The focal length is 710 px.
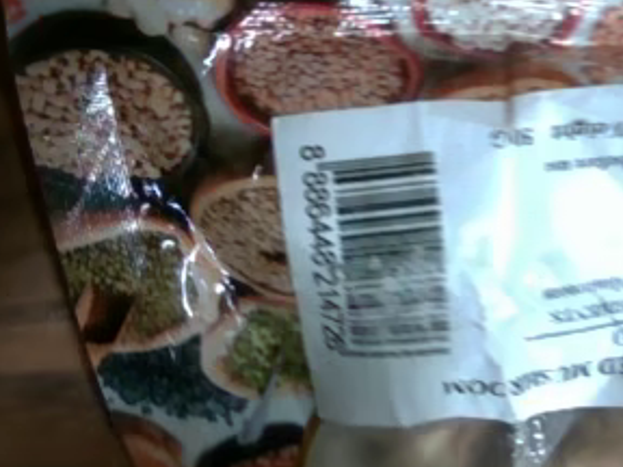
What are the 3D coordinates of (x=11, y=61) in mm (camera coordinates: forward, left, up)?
(76, 31, 18)

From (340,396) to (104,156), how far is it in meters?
0.042

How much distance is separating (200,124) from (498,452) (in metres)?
0.058

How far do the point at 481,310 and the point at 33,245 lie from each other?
5.4cm

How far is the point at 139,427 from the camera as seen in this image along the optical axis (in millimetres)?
89

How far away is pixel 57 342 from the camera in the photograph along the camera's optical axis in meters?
0.084

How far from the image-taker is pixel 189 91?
0.081 m

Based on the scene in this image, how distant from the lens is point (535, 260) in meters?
0.089

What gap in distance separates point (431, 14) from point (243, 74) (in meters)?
0.024

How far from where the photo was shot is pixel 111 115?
80mm

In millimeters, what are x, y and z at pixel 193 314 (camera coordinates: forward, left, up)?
(87, 14, -10)

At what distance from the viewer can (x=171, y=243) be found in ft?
0.279

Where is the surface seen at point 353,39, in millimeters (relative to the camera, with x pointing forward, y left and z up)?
(84, -5, 23)

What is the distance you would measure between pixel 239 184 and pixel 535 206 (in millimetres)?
37

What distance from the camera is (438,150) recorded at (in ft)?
0.278

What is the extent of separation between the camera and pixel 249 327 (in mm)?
89

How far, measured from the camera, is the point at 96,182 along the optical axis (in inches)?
3.18
